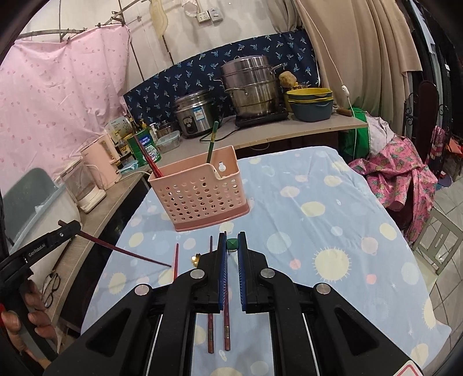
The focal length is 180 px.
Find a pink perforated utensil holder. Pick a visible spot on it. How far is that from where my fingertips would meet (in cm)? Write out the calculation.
Where the fingertips would meet: pixel (234, 243), depth: about 12.9 cm
Pink perforated utensil holder: pixel (202, 194), depth: about 36.2 cm
Ahead = object depth - fingertip depth = 36.2 - 12.9 = 23.3 cm
Right of the fingertips: about -6.2 cm
Down from the fingertips: about -3.7 cm
Straight-line distance = sqrt(ahead^2 + right^2 + down^2) = sqrt(23.3^2 + (-6.2)^2 + (-3.7)^2) = 24.4 cm
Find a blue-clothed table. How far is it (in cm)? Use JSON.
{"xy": [332, 203], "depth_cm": 35.5}
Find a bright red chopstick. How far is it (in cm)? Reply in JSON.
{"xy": [176, 261], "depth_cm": 34.3}
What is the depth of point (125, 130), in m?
1.13
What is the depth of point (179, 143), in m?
1.02
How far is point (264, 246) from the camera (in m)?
0.32
